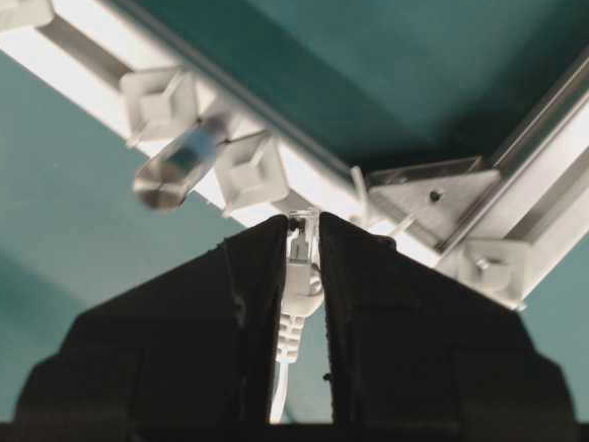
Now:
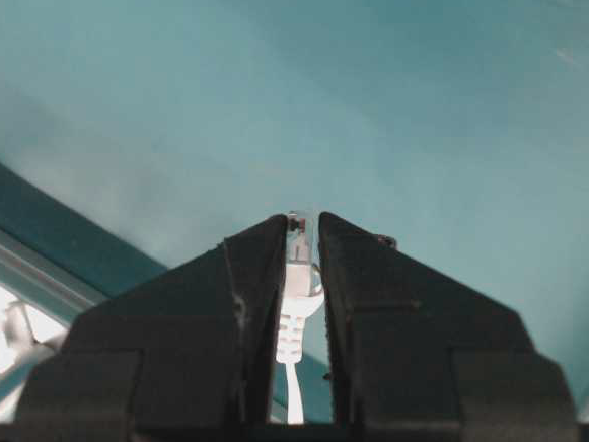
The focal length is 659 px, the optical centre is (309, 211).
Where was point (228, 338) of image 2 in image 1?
on the gripper
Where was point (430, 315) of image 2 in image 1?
on the gripper
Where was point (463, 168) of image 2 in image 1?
out of view
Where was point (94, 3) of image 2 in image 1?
out of view
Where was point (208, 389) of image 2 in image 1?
on the gripper
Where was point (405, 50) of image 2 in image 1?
out of view
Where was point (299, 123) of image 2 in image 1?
out of view
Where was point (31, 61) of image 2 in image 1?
out of view
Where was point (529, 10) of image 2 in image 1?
out of view
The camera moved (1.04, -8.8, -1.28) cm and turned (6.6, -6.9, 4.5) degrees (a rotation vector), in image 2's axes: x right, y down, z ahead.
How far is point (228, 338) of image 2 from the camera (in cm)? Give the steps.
Same point in image 1: it moves with the camera, so can't triangulate
Depth by eye: about 7.8 cm
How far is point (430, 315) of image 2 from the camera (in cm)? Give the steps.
Same point in image 1: it moves with the camera, so can't triangulate
Depth by eye: about 8.6 cm
